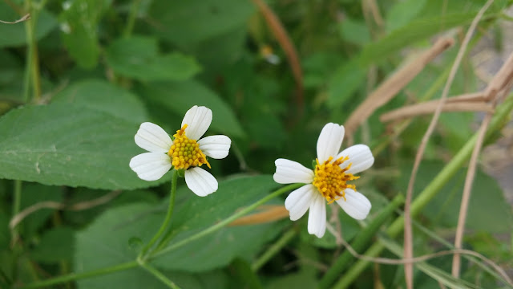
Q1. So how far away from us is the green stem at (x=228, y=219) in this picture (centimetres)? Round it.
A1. Approximately 18 centimetres.

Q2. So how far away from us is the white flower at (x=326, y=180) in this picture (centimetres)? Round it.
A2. Approximately 18 centimetres.

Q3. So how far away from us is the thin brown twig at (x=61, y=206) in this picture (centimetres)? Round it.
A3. Approximately 24 centimetres.

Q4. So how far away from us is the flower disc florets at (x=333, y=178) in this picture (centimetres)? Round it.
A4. Approximately 18 centimetres.

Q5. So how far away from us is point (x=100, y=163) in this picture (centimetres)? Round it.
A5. Approximately 18 centimetres.

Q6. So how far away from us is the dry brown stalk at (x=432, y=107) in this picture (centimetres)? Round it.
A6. Approximately 22 centimetres.

